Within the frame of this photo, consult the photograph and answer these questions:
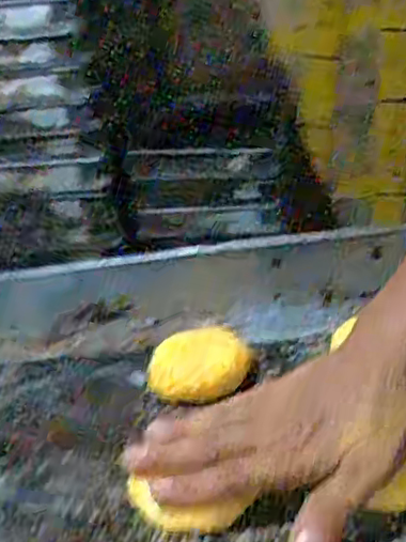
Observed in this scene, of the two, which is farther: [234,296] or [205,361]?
[234,296]

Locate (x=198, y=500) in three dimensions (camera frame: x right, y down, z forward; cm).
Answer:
(-0.2, 12.2, 36.2)

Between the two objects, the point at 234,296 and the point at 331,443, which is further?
the point at 234,296

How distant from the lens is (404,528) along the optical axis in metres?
0.343

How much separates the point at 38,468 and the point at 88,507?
49 mm

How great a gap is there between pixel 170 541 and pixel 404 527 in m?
0.124

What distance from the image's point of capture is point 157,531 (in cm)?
37.0

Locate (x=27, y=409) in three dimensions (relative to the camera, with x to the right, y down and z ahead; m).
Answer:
(-0.118, 0.094, 0.474)

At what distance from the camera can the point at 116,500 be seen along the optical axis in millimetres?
392

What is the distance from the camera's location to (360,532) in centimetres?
34.6

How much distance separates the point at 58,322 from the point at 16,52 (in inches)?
45.16

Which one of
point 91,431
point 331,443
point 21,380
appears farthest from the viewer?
point 21,380

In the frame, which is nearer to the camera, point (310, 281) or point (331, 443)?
point (331, 443)

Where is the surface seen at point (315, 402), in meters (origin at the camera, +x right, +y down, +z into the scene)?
(0.062, 0.072, 0.362)

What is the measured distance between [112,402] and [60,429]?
3.8 cm

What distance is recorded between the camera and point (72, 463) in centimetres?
42.2

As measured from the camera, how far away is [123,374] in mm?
495

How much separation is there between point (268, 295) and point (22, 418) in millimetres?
202

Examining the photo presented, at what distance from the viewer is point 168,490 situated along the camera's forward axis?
366mm

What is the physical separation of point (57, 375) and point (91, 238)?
4.27 inches

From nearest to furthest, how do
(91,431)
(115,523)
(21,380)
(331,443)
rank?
(331,443)
(115,523)
(91,431)
(21,380)

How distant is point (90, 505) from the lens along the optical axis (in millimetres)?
394

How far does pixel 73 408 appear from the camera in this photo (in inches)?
18.45
